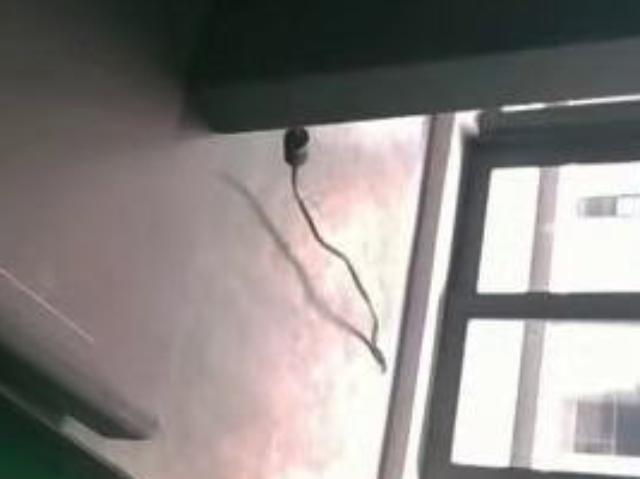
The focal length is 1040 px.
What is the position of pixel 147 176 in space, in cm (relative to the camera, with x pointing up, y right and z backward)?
(2.8, -7.7, -45.2)

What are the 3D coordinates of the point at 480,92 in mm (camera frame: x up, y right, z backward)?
(59, 63, -442)

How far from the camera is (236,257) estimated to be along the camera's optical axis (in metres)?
0.569

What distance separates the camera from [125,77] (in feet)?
1.430

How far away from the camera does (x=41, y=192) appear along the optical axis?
0.379 meters

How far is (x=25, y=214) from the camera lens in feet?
1.213

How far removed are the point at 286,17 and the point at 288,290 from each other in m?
0.216

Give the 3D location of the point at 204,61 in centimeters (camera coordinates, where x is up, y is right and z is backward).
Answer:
(8.2, -5.5, -48.6)

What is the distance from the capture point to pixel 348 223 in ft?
2.473

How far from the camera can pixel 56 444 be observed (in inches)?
17.53

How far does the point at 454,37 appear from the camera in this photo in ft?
1.426

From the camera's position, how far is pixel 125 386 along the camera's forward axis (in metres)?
0.433

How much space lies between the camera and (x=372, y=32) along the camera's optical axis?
0.453m
